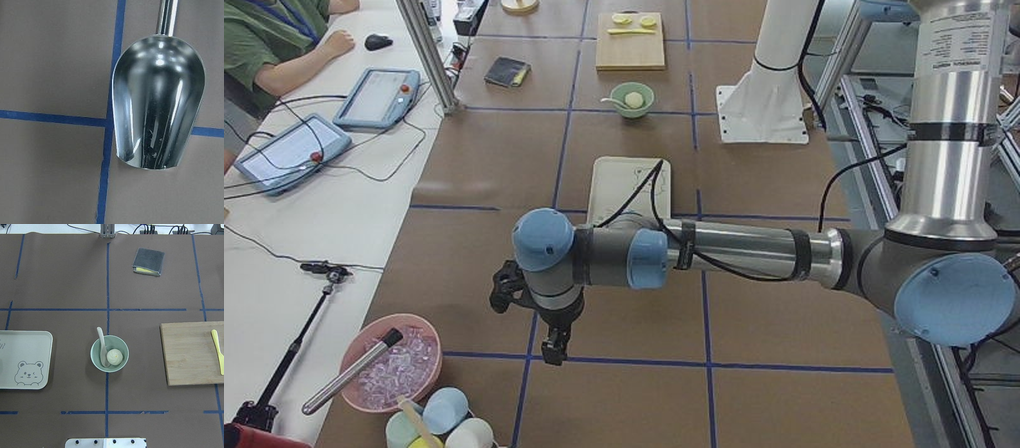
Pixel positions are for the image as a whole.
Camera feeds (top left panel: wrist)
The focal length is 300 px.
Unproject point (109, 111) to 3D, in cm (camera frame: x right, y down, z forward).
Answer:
(-0.3, -0.1, 35.9)

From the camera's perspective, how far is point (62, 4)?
0.37 metres

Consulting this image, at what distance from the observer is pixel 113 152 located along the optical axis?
13.98 inches

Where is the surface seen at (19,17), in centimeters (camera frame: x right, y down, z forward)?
(-11.5, -11.8, 37.9)

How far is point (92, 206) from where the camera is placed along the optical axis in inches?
13.90

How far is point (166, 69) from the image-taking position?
319mm

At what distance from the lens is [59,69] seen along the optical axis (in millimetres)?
369

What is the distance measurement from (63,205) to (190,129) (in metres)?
0.18

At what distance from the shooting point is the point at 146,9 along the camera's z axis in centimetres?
36.2

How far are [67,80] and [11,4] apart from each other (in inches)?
4.74

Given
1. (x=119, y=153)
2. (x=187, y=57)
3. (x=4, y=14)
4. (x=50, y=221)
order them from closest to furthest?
(x=187, y=57) → (x=119, y=153) → (x=50, y=221) → (x=4, y=14)

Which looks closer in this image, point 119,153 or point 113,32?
point 119,153

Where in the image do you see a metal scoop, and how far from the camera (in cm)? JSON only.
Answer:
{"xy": [159, 109], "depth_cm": 32.4}

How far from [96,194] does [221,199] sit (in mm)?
147

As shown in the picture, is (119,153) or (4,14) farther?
(4,14)

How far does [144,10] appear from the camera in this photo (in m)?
0.36

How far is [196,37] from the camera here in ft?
1.16

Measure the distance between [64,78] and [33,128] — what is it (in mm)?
71
